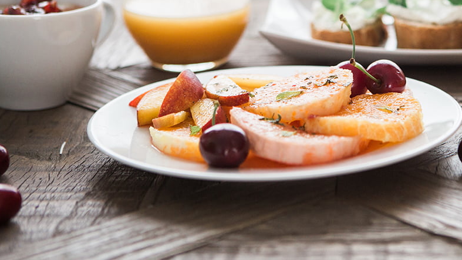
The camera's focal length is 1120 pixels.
Input: Actual length of the white ceramic plate seen at (149,158), please. I need it in millimetres. Tell me briefly.
Output: The maximum extent of the white ceramic plate seen at (149,158) is roughly 195 mm.
Input: Where along the depth axis is the white ceramic plate seen at (149,158), counting from the camera, in millimetres? Tell me briefly.
Output: The white ceramic plate seen at (149,158) appears at a camera distance of 581 mm.
Input: How long is the orange slice seen at (374,118) in actual size, in millimetres? Tell me briefly.
Output: Along its longest axis, the orange slice seen at (374,118) measures 63 mm.
